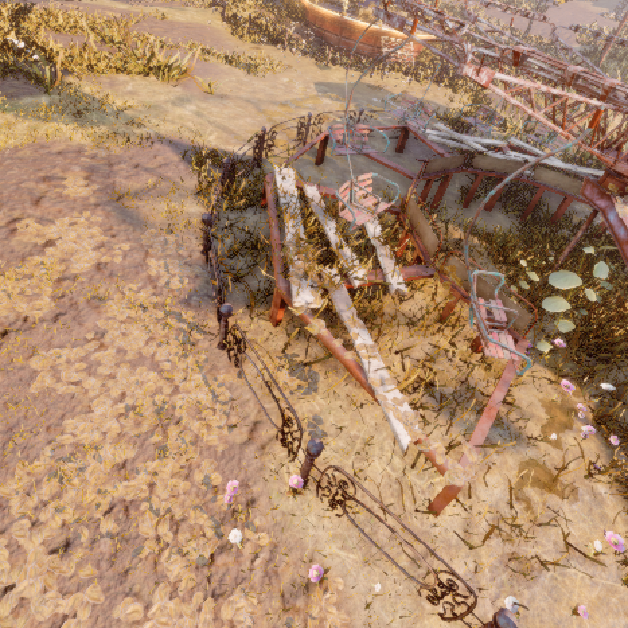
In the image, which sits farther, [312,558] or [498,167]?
[498,167]

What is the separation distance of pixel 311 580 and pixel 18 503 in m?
2.65

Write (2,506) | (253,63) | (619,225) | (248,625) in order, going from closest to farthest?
(248,625) → (2,506) → (619,225) → (253,63)

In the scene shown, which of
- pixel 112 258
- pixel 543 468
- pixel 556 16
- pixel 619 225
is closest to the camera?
pixel 543 468

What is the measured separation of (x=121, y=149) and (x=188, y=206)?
255 centimetres

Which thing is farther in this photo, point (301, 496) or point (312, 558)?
point (301, 496)

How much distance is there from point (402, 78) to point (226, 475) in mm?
19207

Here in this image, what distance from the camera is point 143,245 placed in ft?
22.4

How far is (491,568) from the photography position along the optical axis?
4507 millimetres

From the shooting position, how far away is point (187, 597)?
381cm

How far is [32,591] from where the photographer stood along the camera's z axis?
363 cm

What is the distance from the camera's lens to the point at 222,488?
4.48m

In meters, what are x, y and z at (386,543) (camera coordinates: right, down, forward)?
(0.73, 2.25, 4.45)

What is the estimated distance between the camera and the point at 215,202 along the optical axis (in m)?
7.63

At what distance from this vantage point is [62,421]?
4619 mm

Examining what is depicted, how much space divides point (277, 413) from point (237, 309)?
176 cm

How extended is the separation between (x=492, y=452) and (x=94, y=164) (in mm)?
8410

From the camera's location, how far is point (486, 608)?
4.24 meters

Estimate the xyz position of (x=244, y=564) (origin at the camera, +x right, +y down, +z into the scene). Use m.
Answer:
(-0.61, 2.21, 4.07)

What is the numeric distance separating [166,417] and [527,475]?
14.2ft

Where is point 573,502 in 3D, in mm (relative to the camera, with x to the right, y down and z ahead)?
(3083, 2204, 5219)

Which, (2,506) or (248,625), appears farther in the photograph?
(2,506)

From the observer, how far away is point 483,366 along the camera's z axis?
258 inches
